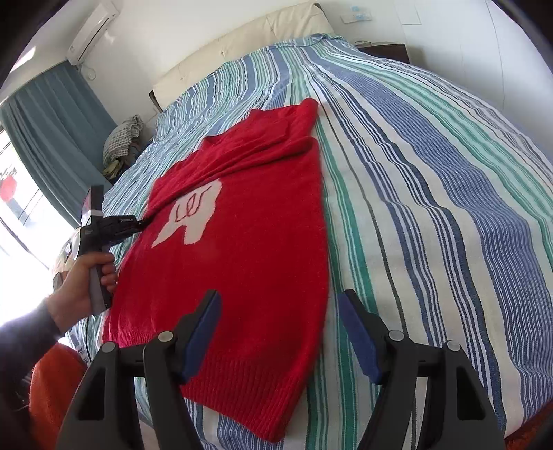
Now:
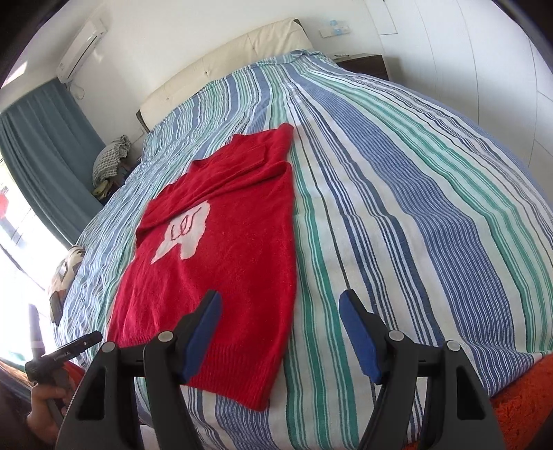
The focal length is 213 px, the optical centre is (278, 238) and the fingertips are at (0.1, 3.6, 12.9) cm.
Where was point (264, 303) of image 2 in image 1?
[286, 306]
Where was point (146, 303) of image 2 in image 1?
[145, 294]
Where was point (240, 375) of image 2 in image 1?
[251, 395]
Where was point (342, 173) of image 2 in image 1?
[380, 153]
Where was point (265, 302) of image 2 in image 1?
[288, 306]
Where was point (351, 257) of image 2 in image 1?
[398, 255]
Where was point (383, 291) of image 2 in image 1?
[435, 301]
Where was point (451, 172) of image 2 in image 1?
[499, 166]
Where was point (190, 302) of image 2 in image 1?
[195, 297]
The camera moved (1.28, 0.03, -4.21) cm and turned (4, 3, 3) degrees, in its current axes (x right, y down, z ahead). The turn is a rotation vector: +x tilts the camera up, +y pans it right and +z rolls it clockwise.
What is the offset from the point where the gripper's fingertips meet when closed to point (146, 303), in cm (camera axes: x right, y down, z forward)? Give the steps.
Same point in image 1: (145, 294)
Lens distortion: too large to triangulate
Depth by eye: about 24.2 cm
Right of the camera: about -18.2 cm
Down from the camera: about 8.9 cm
From the fingertips = (right, down, depth) - fingertips = (-18.2, 8.9, 24.2) - (0.1, 3.6, 12.9) = (-18.3, 5.3, 11.3) cm
Between the fingers? no
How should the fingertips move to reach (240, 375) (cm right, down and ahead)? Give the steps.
Same point in image 1: (251, 395)
Lens distortion: too large to triangulate
Depth by eye: about 14.3 cm
Right of the camera: about -3.1 cm
Down from the camera: about 10.9 cm
From the fingertips = (right, down, depth) - fingertips = (-3.1, 10.9, 14.3) - (0.1, 3.6, 12.9) = (-3.2, 7.3, 1.4) cm
Between the fingers? no
